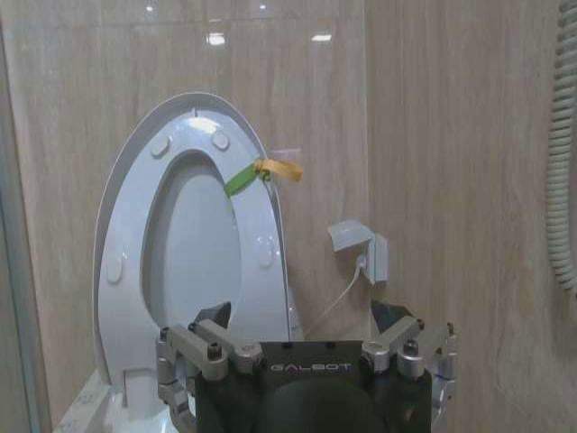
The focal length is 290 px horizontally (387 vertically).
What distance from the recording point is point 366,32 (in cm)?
87.7

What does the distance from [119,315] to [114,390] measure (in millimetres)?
125

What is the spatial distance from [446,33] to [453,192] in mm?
209

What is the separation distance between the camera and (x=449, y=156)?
51.6 cm

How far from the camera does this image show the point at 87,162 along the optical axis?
0.868 meters

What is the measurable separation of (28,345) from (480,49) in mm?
1265

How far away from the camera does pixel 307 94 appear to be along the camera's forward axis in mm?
903

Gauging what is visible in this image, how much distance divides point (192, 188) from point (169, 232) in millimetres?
85

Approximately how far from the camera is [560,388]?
1.092 feet

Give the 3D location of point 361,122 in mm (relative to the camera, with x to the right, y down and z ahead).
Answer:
(225, -238, 924)

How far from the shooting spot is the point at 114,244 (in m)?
0.574

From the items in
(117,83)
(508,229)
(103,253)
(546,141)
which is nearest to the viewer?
(546,141)

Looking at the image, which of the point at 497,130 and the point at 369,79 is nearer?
the point at 497,130

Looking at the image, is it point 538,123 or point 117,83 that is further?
point 117,83

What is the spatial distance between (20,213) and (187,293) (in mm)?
647

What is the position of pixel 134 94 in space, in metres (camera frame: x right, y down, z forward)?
(-0.462, -0.284, 0.858)

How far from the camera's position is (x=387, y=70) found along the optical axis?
752 millimetres

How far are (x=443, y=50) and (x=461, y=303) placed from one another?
0.338 metres

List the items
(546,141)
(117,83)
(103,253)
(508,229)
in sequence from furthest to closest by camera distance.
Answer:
(117,83), (103,253), (508,229), (546,141)

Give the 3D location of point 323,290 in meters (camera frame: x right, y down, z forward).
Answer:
(0.106, 0.169, 0.960)

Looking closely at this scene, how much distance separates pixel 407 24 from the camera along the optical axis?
639 millimetres

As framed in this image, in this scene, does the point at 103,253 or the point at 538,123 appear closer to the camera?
the point at 538,123

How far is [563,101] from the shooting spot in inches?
11.30
